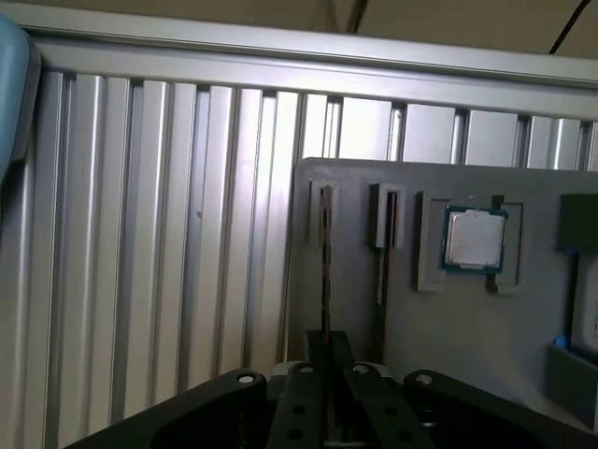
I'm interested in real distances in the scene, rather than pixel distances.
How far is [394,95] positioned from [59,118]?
0.658ft

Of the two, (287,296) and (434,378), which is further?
(287,296)

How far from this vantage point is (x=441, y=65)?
0.725 ft

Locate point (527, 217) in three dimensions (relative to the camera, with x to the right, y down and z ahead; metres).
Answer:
(0.131, -0.006, 0.210)

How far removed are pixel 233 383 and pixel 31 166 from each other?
19.7cm

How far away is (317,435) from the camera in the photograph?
8.0 centimetres

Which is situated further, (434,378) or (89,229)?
(89,229)

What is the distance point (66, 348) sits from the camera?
8.79 inches

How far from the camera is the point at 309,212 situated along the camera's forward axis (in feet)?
0.696

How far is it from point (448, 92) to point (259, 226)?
0.462 ft

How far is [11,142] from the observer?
193mm

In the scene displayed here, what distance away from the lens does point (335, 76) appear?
0.220 m

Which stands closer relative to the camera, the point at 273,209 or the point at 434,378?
the point at 434,378

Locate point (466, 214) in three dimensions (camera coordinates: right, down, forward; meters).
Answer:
(0.094, -0.008, 0.207)

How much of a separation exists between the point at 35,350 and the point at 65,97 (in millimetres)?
154

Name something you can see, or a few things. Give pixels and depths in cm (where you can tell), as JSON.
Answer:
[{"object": "small square silver processor chip", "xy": [476, 238], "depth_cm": 20.8}, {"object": "ram", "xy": [324, 271]}]

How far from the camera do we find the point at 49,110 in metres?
0.216

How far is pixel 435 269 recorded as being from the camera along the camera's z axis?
212 millimetres
